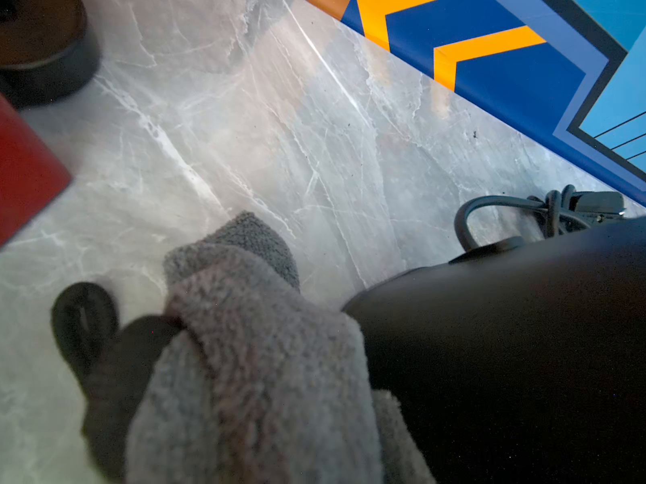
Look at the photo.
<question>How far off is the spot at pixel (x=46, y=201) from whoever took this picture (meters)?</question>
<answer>0.102 meters</answer>
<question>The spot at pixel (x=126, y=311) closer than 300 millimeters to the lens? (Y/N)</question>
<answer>Y</answer>
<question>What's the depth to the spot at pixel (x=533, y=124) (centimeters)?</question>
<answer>30.8 centimeters</answer>
